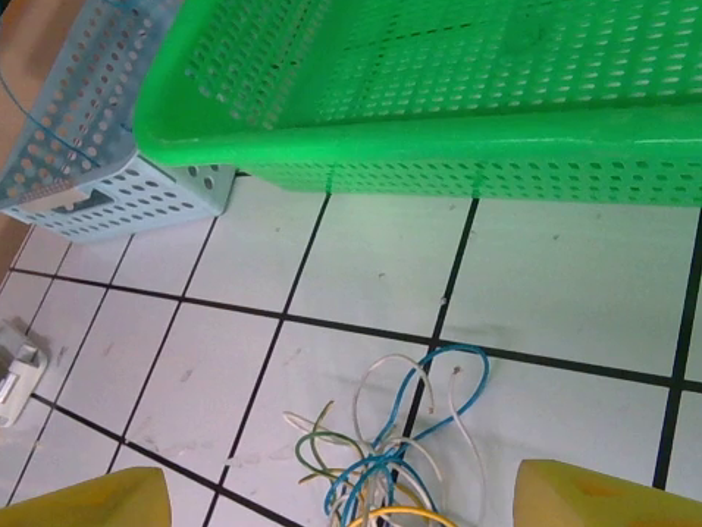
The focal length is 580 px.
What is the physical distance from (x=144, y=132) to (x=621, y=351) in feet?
0.852

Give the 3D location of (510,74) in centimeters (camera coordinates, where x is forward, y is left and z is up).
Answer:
(31.3, -8.4, 10.0)

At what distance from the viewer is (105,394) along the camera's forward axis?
0.397 metres

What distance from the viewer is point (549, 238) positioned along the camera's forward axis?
0.861 feet

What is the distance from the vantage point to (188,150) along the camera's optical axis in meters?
0.281

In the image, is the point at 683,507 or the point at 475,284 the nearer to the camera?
the point at 683,507

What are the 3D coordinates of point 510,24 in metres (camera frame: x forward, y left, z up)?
(0.330, -0.088, 0.133)

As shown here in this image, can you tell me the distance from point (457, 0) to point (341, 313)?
20.9 cm

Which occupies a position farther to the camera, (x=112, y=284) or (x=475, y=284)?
(x=112, y=284)

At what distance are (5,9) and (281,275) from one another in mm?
538

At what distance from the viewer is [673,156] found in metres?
0.151

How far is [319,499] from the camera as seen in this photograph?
267 millimetres

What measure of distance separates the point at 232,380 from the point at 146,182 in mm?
144

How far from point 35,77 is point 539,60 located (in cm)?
60.0

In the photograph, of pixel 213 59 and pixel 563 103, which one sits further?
pixel 213 59

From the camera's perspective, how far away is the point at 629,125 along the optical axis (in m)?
0.155

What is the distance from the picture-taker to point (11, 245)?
0.649m

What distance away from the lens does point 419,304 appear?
0.285 meters

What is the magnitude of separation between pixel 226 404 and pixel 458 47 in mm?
247

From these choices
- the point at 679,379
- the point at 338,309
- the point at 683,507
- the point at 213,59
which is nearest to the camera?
the point at 683,507

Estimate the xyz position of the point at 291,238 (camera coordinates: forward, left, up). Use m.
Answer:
(0.359, 0.037, 0.015)

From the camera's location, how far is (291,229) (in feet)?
1.191

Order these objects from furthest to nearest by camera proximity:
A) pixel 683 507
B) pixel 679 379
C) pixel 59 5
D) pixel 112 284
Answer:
1. pixel 59 5
2. pixel 112 284
3. pixel 679 379
4. pixel 683 507
